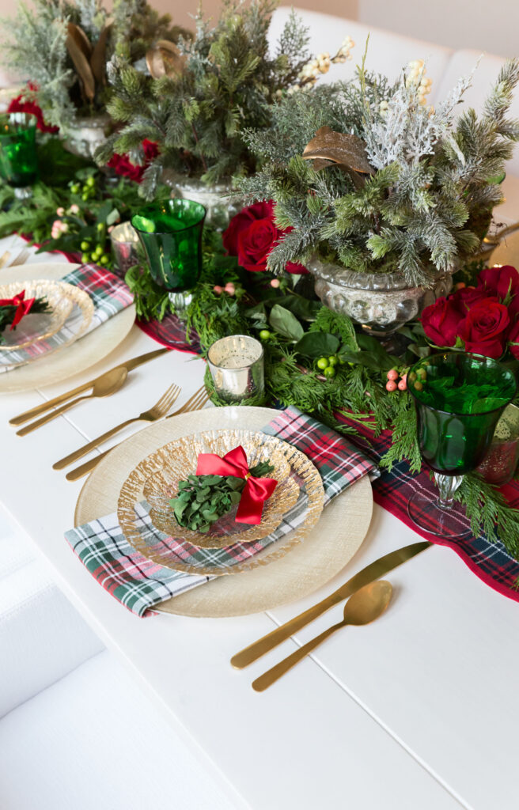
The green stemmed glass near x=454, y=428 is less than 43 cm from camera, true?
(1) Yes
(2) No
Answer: 2
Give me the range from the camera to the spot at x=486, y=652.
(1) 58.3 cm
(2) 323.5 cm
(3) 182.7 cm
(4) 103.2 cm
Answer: 4
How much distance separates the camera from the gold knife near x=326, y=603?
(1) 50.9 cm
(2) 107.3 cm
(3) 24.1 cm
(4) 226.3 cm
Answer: 2
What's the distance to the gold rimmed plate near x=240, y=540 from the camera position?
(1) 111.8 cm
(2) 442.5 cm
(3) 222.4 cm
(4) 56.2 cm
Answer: 1
